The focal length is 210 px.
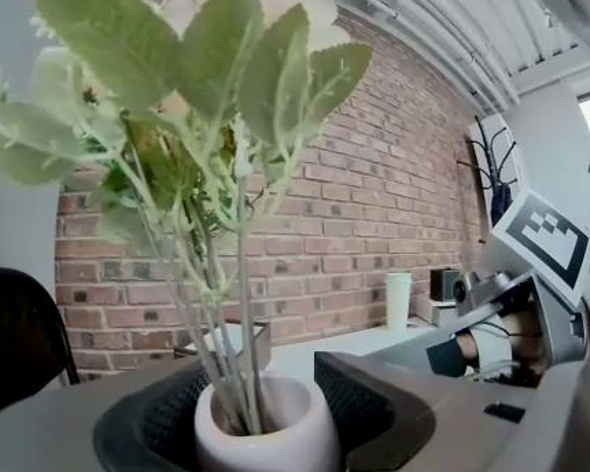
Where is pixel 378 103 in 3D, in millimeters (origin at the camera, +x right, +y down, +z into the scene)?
(407, -635, 908)

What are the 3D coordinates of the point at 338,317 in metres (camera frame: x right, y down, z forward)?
(0.149, 0.270, 0.661)

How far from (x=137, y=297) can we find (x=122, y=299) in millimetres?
41

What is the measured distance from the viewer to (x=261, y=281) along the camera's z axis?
0.561m

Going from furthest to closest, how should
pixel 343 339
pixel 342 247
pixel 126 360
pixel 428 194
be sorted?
1. pixel 428 194
2. pixel 342 247
3. pixel 343 339
4. pixel 126 360

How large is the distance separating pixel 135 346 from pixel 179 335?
4.84 inches

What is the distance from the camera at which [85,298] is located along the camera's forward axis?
0.348 m

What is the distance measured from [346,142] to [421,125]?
0.673 meters

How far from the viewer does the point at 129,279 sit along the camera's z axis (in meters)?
0.409

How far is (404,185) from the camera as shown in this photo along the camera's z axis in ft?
2.931

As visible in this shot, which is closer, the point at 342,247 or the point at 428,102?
the point at 342,247

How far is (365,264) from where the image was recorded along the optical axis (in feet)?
2.418

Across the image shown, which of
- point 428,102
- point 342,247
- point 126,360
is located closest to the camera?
point 126,360

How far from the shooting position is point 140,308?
41.1cm

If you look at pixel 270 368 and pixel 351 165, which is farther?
pixel 351 165

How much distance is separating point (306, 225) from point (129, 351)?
2.033 ft

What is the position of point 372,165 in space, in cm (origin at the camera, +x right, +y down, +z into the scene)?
(31.3, -28.5, 81.6)

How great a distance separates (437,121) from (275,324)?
5.070ft

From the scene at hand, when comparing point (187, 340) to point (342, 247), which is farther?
point (342, 247)

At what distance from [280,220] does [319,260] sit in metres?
0.175

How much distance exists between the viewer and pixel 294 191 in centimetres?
64.3

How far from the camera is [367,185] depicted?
785mm

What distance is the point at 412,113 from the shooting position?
104.1 cm
